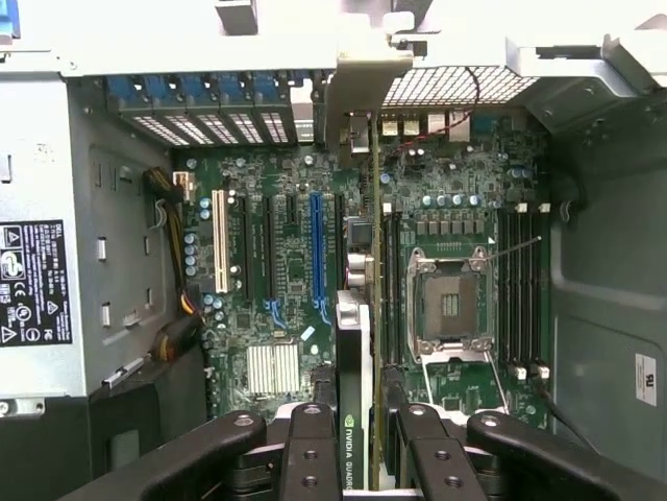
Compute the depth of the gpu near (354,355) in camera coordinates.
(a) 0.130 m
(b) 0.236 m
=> a
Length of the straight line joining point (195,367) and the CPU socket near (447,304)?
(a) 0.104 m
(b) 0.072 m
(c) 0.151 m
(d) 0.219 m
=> d
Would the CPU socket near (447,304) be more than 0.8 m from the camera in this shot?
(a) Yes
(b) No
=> b
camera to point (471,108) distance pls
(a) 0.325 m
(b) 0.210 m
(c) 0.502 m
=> a
